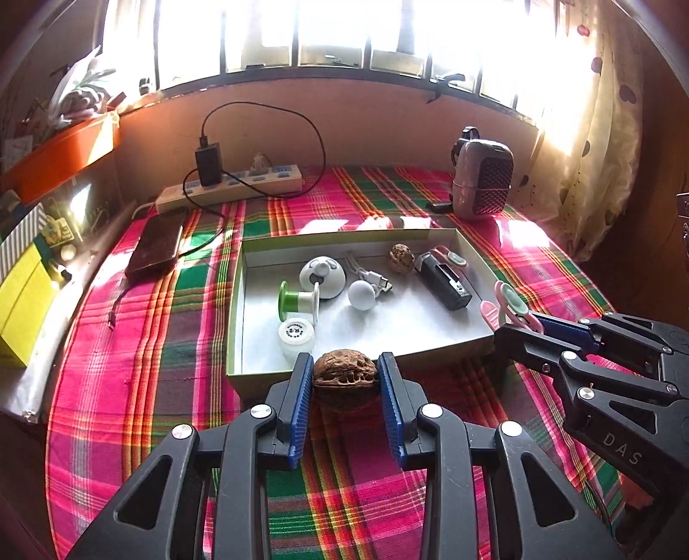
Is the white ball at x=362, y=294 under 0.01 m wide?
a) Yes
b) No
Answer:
b
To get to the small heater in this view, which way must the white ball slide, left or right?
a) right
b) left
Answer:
a
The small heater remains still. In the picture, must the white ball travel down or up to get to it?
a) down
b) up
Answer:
b
